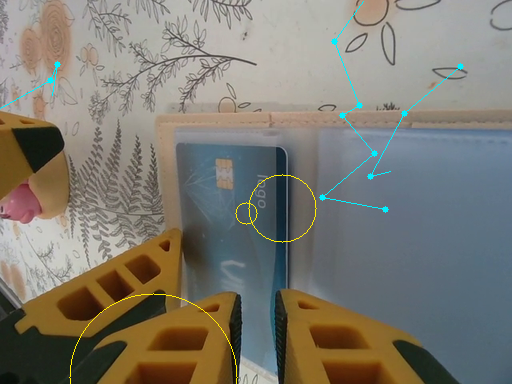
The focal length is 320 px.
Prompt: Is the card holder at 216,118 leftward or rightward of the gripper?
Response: left

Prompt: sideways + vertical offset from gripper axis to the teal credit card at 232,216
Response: 1.0cm left, then 1.2cm up

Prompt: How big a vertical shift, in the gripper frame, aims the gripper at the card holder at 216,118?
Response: 4.2cm up

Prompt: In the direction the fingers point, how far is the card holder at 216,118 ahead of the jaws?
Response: 5.7cm

